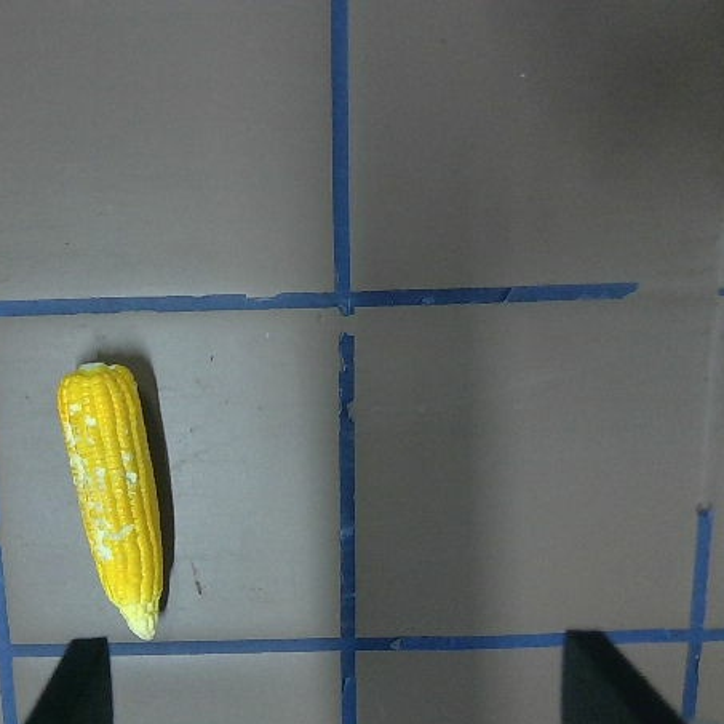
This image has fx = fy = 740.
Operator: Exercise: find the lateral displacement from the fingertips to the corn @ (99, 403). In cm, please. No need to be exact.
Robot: 12 cm to the left
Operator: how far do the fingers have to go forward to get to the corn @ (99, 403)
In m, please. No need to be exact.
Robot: roughly 0.28 m
